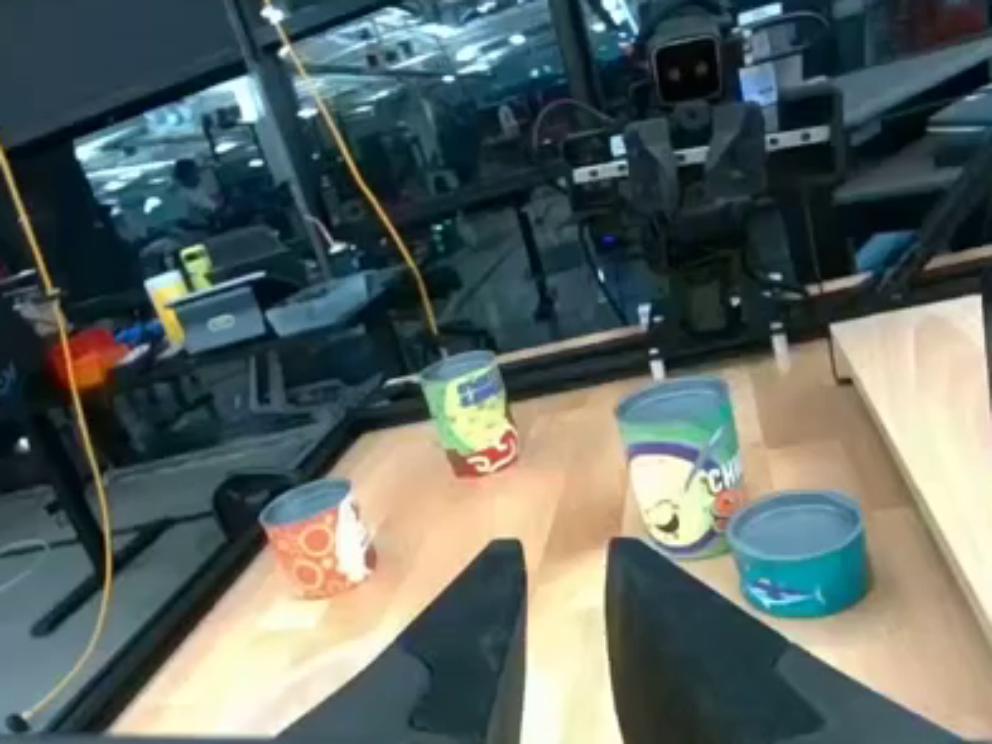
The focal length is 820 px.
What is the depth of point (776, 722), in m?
0.061
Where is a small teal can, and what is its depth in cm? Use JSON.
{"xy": [798, 530], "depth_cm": 40.0}
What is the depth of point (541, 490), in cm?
59.9
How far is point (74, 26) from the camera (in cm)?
321.2
